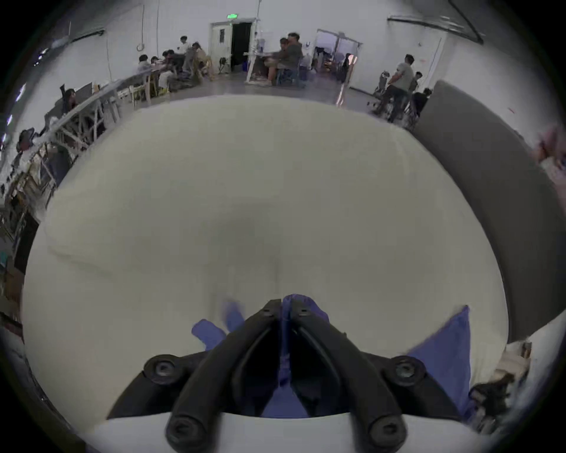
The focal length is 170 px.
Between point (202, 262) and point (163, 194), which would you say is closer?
point (202, 262)

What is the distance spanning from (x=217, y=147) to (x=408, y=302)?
0.560 m

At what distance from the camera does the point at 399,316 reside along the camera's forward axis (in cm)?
22.2

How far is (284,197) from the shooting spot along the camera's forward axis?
32.2 cm

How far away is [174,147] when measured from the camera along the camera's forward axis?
1.257 feet

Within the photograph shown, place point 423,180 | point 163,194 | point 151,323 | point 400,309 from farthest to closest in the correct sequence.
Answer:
point 423,180
point 163,194
point 400,309
point 151,323

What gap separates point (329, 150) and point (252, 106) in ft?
1.417

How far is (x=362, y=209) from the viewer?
33.6 cm

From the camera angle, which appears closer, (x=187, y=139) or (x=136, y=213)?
(x=136, y=213)

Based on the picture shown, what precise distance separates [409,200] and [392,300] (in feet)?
1.010

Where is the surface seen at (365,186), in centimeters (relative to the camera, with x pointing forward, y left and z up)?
(38.2, -20.7, 10.2)

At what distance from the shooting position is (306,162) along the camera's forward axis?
0.397 m

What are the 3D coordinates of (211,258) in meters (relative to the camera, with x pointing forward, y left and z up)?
(0.239, 0.109, -0.048)

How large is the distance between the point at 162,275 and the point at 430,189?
2.622ft

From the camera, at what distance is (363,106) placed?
124.22 inches

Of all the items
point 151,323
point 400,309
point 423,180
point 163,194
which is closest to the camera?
point 151,323

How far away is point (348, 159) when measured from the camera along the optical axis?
1.449 feet

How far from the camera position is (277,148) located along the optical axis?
1.366 ft

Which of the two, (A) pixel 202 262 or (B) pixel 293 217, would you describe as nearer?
(A) pixel 202 262

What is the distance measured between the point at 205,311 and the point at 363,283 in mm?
248

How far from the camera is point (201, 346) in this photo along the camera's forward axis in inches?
6.86

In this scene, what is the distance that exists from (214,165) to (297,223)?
9.32 inches

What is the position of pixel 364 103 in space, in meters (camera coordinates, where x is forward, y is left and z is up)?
(3.530, -2.294, 3.494)
